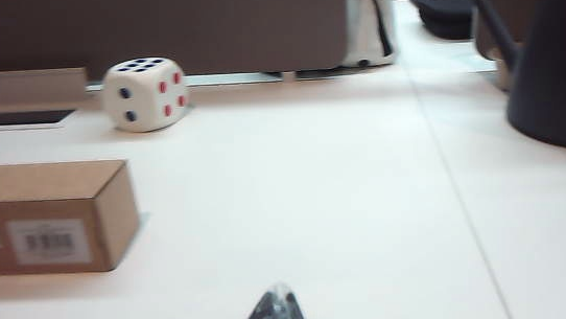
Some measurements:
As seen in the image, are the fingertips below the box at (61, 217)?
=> yes
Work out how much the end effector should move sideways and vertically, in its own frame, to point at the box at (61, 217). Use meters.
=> left: 0.194 m and down: 0.178 m
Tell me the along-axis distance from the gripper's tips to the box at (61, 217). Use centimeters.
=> about 19.9 cm
